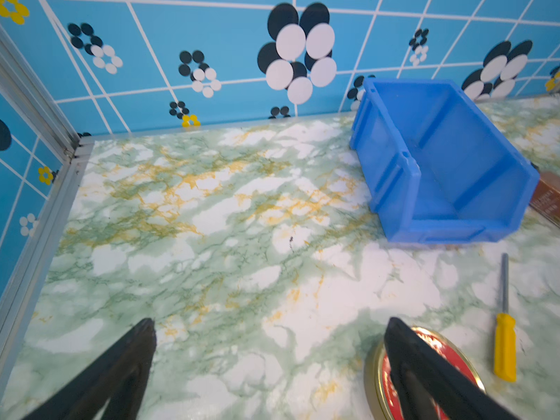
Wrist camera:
Distance from the end of the fingers to the screwdriver, please.
A. 24.5 in
B. 13.2 in
-> B.
